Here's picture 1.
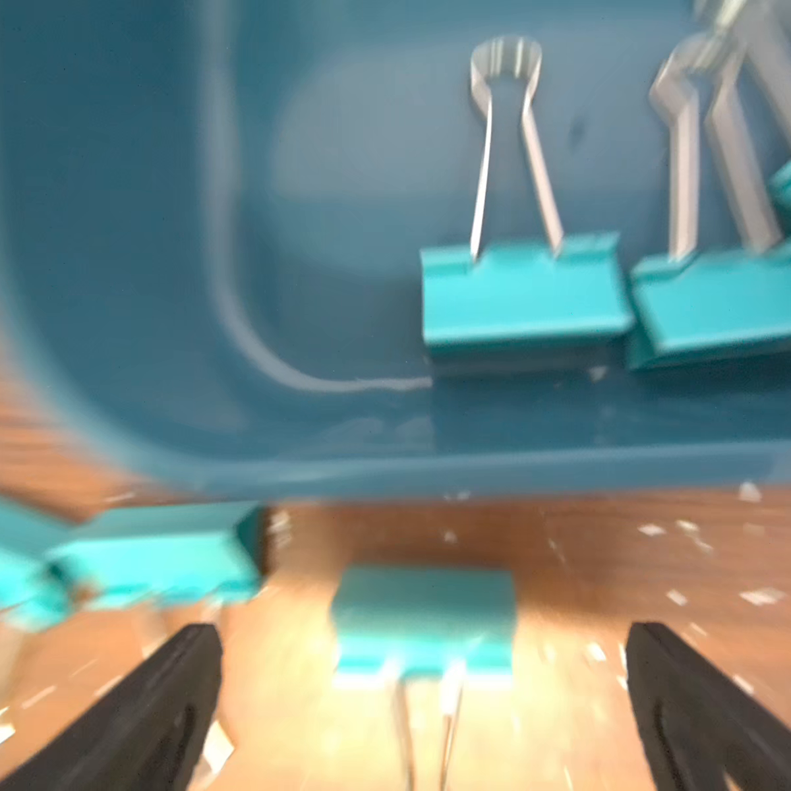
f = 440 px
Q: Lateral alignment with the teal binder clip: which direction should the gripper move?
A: right
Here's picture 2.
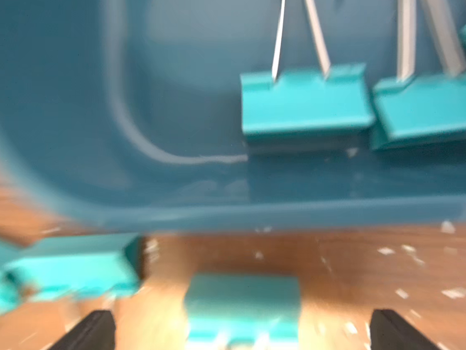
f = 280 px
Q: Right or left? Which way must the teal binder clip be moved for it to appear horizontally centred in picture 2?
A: left
